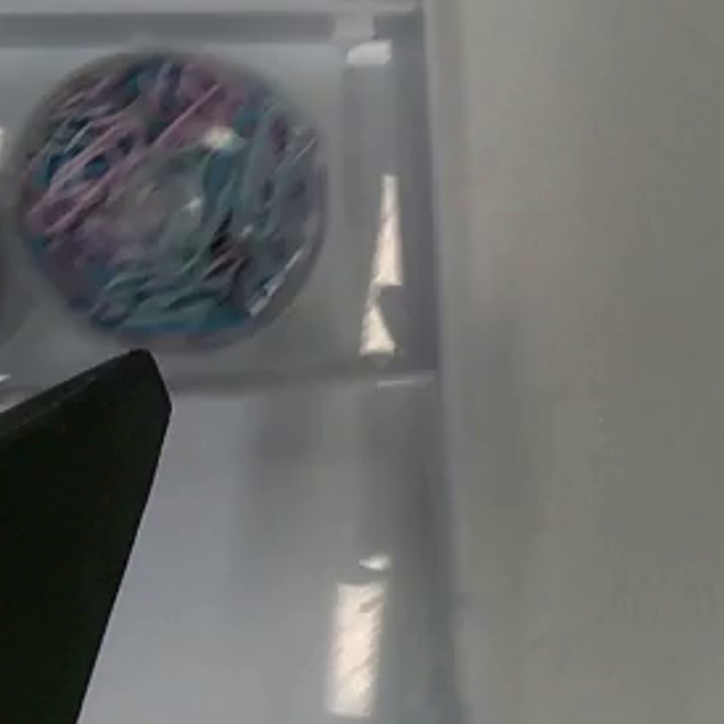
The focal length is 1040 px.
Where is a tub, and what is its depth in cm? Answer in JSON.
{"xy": [167, 196], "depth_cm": 19.8}
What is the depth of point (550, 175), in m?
0.267
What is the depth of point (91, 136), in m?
0.194
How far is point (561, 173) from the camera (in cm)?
26.7
